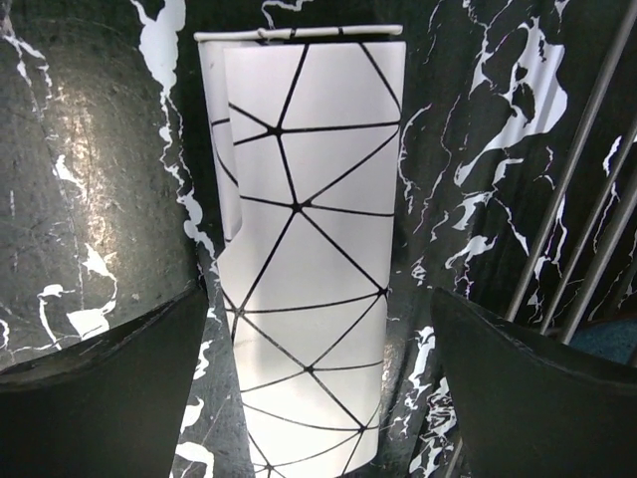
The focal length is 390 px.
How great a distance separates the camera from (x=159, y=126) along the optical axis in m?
0.123

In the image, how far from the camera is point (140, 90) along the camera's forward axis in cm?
11.7

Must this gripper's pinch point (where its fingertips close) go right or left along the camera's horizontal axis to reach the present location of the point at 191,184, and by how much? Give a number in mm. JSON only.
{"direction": "left", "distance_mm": 43}

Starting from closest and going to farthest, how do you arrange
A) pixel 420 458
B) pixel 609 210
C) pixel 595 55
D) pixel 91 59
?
pixel 91 59, pixel 595 55, pixel 609 210, pixel 420 458

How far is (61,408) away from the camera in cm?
6.5

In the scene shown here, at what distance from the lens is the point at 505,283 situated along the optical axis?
17.6 centimetres

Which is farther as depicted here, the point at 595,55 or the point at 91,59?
the point at 595,55

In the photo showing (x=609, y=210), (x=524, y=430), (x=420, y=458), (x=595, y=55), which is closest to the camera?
(x=524, y=430)

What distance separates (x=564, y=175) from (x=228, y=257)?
136mm

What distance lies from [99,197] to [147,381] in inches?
2.64

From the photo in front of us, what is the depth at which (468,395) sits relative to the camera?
0.366 feet

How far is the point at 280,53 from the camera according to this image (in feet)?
0.291

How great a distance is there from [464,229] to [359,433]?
9.2cm

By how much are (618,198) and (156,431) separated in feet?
0.636

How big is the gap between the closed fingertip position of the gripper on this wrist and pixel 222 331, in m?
0.046

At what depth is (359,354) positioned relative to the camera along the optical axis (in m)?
0.134

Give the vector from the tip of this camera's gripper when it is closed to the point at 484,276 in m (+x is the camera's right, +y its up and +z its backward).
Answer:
(0.074, 0.005, -0.023)

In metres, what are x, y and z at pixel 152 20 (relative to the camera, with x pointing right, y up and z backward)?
(-0.048, 0.063, -0.110)

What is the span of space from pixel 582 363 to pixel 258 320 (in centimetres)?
8.3

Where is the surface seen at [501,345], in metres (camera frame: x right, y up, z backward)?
(0.042, -0.024, -0.092)

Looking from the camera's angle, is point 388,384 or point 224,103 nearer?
point 224,103

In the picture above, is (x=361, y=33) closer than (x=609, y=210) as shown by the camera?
Yes

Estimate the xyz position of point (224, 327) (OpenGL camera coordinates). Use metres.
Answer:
(-0.041, -0.035, -0.162)

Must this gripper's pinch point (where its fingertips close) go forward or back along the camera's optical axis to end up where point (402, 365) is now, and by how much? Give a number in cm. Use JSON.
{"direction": "forward", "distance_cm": 4.1}

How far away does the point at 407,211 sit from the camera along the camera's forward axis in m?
0.151

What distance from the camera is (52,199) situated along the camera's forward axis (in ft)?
0.418

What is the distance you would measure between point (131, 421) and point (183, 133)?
0.084 m
